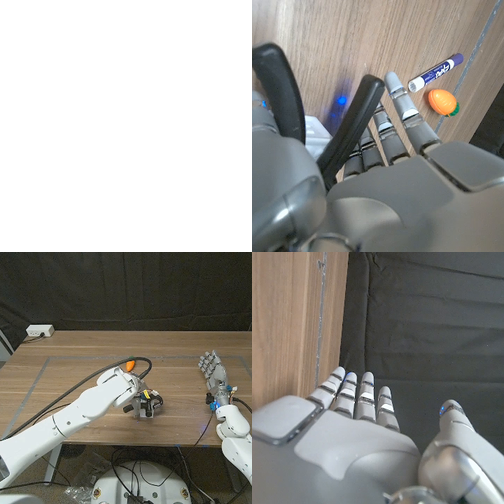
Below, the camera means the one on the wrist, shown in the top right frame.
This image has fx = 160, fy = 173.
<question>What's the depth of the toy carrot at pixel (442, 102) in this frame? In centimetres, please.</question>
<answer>29.9 centimetres</answer>
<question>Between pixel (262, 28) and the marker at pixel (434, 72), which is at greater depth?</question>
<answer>the marker at pixel (434, 72)</answer>
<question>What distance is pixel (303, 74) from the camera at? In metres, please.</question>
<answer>0.154 metres</answer>
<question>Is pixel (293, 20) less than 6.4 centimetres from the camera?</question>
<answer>no</answer>
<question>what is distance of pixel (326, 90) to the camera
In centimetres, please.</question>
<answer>17.8 centimetres</answer>
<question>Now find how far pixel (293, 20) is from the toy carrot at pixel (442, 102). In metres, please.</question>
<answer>0.256 metres</answer>
